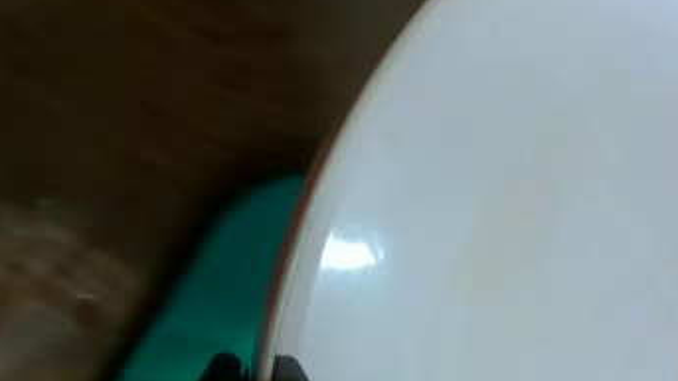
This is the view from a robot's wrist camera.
The distance from the camera to point (275, 374) comes out to 8.5 centimeters.
Between point (362, 289) and point (255, 145), the one closer to the camera is point (362, 289).
Taking depth into account, point (275, 374) and point (362, 289) are 2.0 centimeters apart.
Point (222, 188) lies at a distance from point (60, 79) of about 8.1 centimeters.
